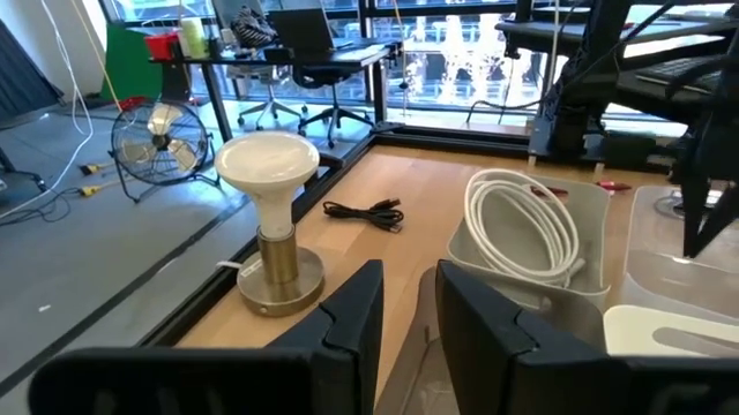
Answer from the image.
[request] Given the gripper's current pointing direction, how far ahead of the fingertips is the lamp at (266, 160)? Give it in cm. Round it. Spell it out.
[reply] Twenty-four centimetres
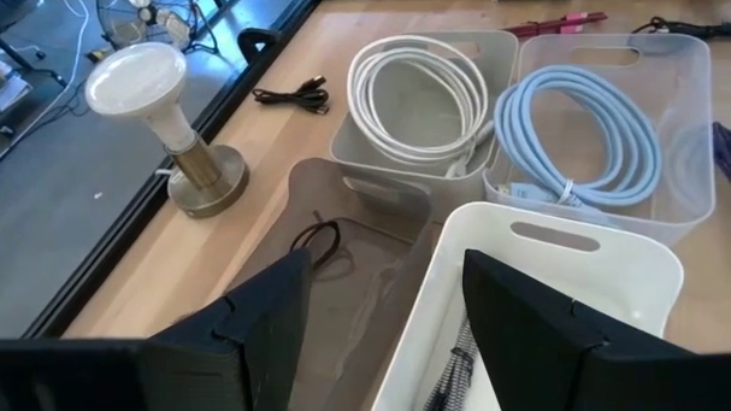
[request] Given the gripper's current pointing direction, how far ahead of the fingertips is the lamp at (135, 83)? Give it in cm. Round it. Spell it out.
[reply] Twenty-six centimetres
